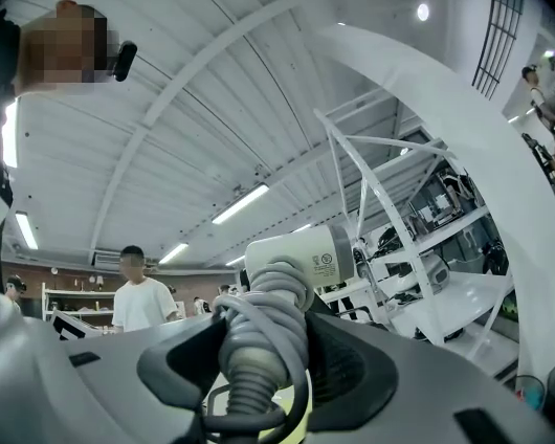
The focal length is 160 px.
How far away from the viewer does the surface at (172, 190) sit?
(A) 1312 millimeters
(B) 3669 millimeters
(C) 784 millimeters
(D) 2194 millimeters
(D)

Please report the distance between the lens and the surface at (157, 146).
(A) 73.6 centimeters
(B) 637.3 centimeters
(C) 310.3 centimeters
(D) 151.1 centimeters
(D)

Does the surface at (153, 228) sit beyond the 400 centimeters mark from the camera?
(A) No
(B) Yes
(A)

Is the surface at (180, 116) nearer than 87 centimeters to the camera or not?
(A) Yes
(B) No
(B)

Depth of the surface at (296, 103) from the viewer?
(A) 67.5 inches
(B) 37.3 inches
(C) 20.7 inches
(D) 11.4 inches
(A)

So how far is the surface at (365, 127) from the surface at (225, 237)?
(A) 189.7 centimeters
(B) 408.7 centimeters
(B)

